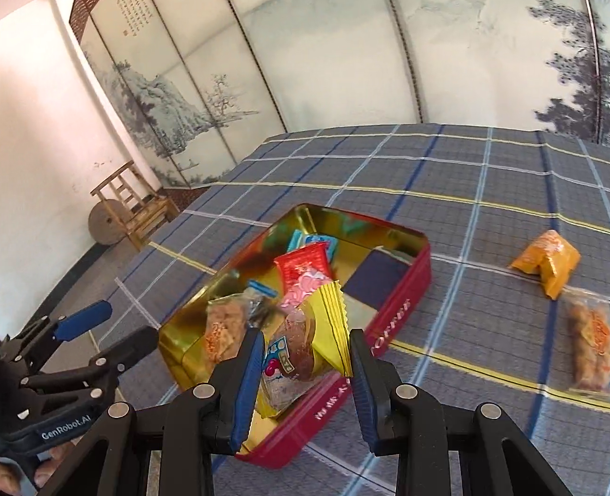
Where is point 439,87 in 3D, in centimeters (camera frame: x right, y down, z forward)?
(34.1, -41.2, 59.9)

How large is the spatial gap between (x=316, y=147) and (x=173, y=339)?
1.684ft

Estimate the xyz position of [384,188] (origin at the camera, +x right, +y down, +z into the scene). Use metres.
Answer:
(0.119, -0.089, 0.413)

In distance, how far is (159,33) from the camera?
956 millimetres

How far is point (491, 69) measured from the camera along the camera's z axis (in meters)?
0.480

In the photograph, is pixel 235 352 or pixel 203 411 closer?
pixel 203 411

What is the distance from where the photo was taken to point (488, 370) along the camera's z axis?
0.178 metres

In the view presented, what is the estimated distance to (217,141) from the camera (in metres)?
1.358

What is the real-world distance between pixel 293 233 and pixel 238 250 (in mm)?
103

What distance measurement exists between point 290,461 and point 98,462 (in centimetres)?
18.0

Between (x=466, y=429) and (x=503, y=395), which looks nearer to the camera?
(x=466, y=429)

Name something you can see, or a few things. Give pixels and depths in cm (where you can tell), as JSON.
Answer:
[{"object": "clear biscuit packet", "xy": [594, 347]}, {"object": "orange packet", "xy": [547, 260], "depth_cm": 19.3}, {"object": "yellow-edged clear snack packet", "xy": [302, 342]}]

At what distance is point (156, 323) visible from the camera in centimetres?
35.5

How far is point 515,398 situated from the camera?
5.98 inches

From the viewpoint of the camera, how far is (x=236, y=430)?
0.207 feet

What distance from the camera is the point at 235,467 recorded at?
0.184 meters

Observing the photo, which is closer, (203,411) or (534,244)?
(203,411)

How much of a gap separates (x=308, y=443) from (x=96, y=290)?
8.649 ft
